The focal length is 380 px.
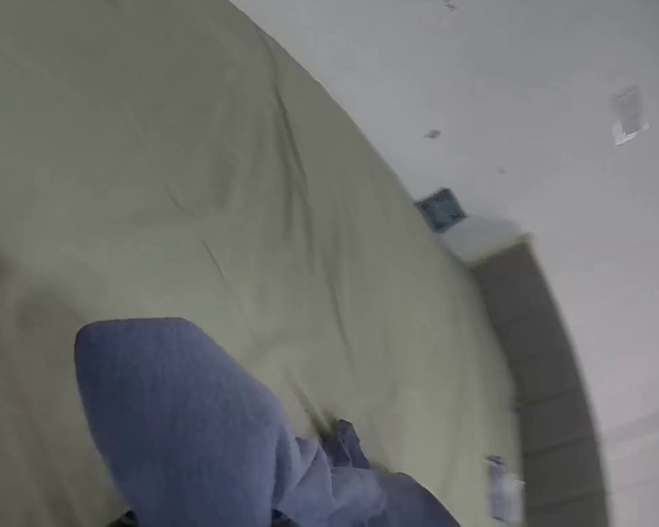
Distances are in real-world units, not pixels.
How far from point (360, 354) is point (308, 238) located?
0.446ft

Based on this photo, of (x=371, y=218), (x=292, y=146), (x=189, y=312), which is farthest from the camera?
(x=371, y=218)

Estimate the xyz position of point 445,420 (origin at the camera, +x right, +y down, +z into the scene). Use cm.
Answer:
(18.1, 21.7, 52.5)

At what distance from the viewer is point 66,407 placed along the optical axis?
152 mm

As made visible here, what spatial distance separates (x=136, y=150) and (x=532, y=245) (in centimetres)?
155.6

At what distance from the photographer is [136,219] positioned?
24.7 cm

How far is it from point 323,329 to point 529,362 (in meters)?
1.190

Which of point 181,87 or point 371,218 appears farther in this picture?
point 371,218

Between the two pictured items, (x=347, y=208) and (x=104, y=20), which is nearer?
(x=104, y=20)

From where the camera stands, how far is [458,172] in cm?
128.8

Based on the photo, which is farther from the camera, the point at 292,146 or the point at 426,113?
the point at 426,113

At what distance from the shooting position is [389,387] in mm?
419

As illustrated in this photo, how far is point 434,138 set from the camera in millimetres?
1212

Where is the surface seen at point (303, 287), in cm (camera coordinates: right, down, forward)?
(-2.5, 2.3, 37.0)

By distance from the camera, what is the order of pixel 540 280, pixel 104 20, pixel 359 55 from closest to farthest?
pixel 104 20
pixel 359 55
pixel 540 280

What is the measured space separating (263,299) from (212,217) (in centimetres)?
8.2

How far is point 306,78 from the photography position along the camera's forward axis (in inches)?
30.99

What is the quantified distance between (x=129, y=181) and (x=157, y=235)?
0.050m

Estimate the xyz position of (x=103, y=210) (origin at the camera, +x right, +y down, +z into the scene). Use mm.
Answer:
(-150, -41, 228)

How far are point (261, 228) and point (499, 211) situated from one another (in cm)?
125.7

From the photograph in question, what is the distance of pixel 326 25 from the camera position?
97.2 cm

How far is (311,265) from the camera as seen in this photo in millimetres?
399

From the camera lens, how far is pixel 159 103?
0.336 m
